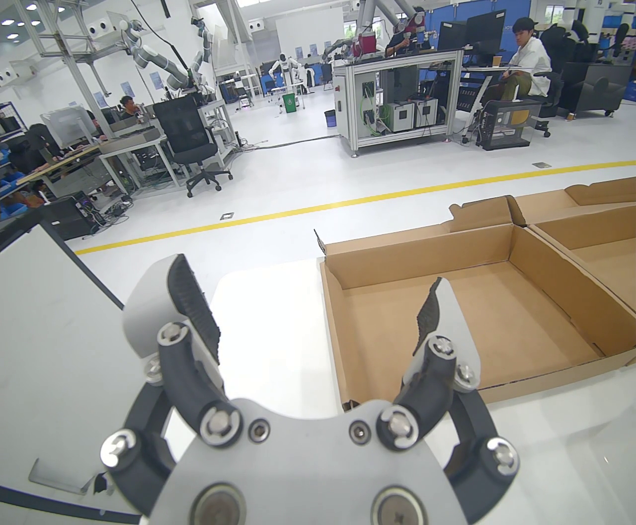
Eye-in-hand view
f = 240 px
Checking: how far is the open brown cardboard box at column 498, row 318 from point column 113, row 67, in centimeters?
531.5 centimeters
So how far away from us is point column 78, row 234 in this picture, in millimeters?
2793 millimeters
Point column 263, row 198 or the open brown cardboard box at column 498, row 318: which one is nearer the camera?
the open brown cardboard box at column 498, row 318
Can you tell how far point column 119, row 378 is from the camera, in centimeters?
48.9 centimeters
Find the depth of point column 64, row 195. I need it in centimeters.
272.4 centimeters
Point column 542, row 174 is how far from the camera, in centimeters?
199.1 centimeters
